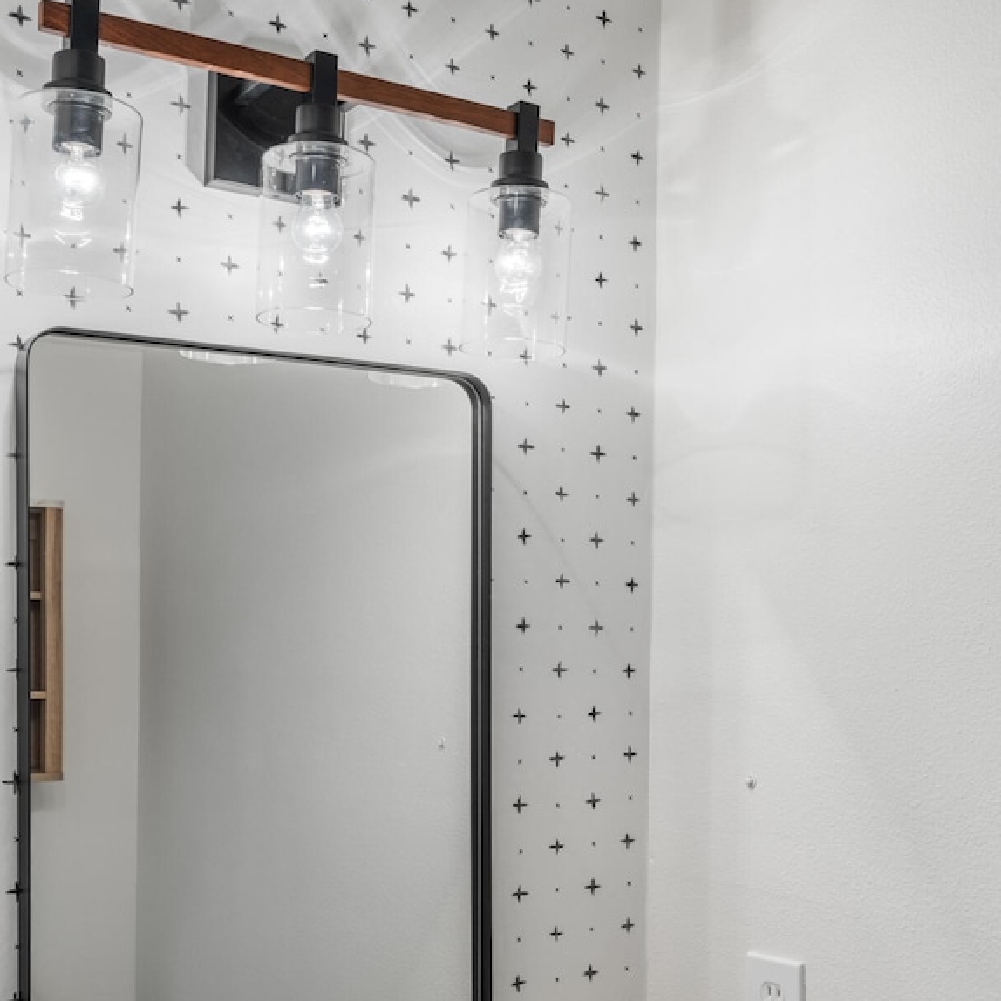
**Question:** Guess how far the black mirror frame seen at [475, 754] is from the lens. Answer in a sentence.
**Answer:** The camera is separated from the black mirror frame seen at [475, 754] by 6.5 ft.

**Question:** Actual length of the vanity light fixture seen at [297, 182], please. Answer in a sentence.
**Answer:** The longest visible dimension of the vanity light fixture seen at [297, 182] is 1.6 ft.

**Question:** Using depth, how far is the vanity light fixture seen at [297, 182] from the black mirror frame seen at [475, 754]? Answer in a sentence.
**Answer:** The segment joining the vanity light fixture seen at [297, 182] and the black mirror frame seen at [475, 754] has a length of 1.9 ft.

